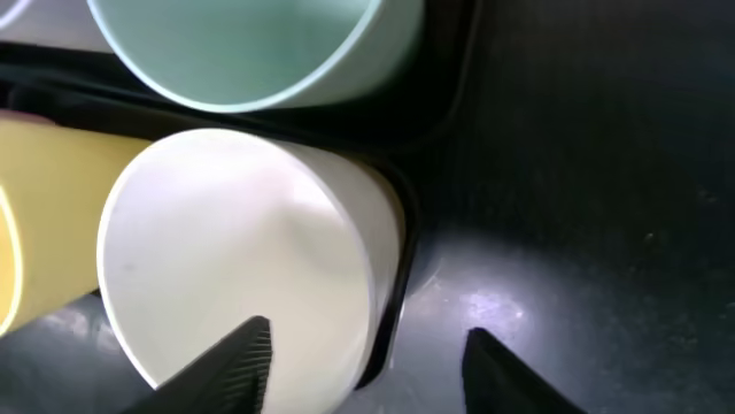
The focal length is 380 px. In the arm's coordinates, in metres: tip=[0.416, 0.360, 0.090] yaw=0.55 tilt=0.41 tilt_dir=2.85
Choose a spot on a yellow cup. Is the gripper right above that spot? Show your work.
Yellow cup: at (62, 162)
Spot straight below the gripper: (410, 269)
Error right in the picture ≈ -0.105 m
Error up in the picture ≈ 0.042 m
Picture right, in the arm's axes = (cos(yaw), sin(yaw)) = (cos(0.55), sin(0.55)) = (0.853, 0.523)
Picture up, in the arm's axes = (-sin(yaw), cos(yaw)) = (-0.523, 0.853)
Move = error right · picture right + error up · picture up = -0.105 · (0.853, 0.523) + 0.042 · (-0.523, 0.853) = (-0.112, -0.019) m
Goal = tip + move = (0.416, 0.360) + (-0.112, -0.019) = (0.304, 0.341) m
Distance to move = √((-0.112)² + (-0.019)²) = 0.114 m
Lined up (within 0.02 m)? 0.114 ≥ 0.02, so no
